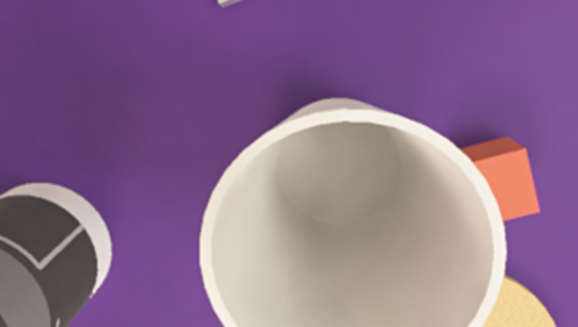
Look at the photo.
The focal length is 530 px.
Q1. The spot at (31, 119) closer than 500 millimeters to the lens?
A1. Yes

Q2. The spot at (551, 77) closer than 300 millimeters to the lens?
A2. Yes

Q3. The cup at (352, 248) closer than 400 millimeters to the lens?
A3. Yes

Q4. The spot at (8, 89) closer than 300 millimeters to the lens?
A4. Yes

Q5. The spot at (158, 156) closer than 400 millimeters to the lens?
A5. Yes

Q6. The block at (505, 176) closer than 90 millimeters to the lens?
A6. No

